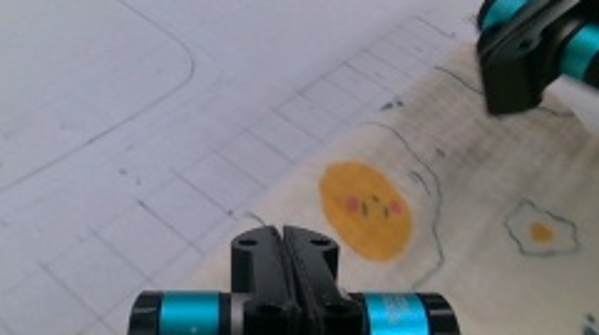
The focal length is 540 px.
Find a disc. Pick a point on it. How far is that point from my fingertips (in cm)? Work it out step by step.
Where the fingertips would meet: at (272, 283), depth ~ 11.4 cm
Disc: at (371, 209), depth ~ 19.9 cm
Forward = object depth - fingertip depth = 19.9 - 11.4 = 8.5 cm
Right of the fingertips ~ 4.4 cm
Down from the fingertips ~ -2.2 cm
Distance = sqrt(forward**2 + right**2 + down**2) = sqrt(8.5**2 + 4.4**2 + (-2.2)**2) = 9.8 cm
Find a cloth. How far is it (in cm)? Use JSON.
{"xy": [567, 274], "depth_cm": 20.0}
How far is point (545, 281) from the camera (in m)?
0.195
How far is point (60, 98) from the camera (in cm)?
20.6
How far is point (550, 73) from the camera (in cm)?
15.4
